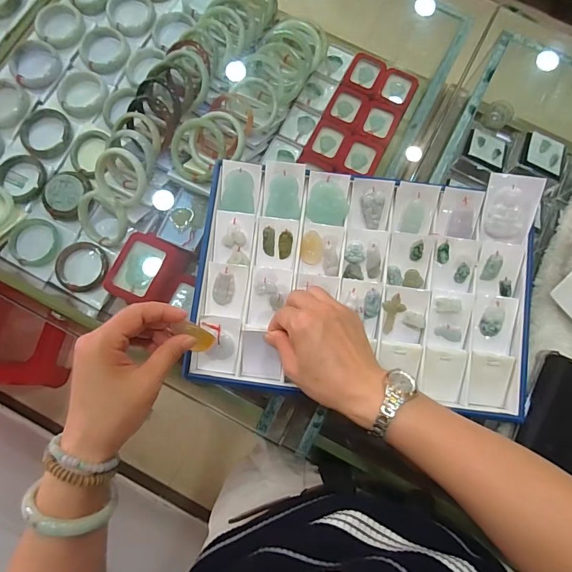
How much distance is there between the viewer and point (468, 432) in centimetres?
30.3

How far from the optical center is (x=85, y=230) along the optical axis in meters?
0.552

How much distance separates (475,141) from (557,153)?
0.113 metres

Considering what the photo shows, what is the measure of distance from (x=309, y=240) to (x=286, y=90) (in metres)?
0.255

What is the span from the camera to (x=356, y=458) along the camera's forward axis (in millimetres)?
446

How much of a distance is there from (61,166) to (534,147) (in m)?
0.677

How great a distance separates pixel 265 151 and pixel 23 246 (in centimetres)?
36.1

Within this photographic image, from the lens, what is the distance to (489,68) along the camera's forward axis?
487mm

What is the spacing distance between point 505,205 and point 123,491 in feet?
3.995

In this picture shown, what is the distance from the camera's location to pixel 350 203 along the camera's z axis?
43.6 centimetres

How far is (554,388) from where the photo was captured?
0.417 meters

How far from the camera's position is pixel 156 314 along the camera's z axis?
0.336 m

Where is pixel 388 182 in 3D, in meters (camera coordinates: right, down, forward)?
(0.109, -0.110, 0.426)

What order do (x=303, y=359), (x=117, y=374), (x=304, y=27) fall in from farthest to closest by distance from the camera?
(x=304, y=27)
(x=303, y=359)
(x=117, y=374)

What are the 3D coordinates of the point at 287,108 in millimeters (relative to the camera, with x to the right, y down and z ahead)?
(2, -265, 597)

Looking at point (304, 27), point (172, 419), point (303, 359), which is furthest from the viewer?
point (172, 419)

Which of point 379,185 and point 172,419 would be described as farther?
point 172,419

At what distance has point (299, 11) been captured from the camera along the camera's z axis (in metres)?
1.280

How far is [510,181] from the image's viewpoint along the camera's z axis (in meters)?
0.420

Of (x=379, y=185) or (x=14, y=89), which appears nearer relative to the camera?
(x=379, y=185)

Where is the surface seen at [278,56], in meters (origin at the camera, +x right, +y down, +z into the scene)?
(-0.011, -0.329, 0.574)

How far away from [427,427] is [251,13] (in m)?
0.556
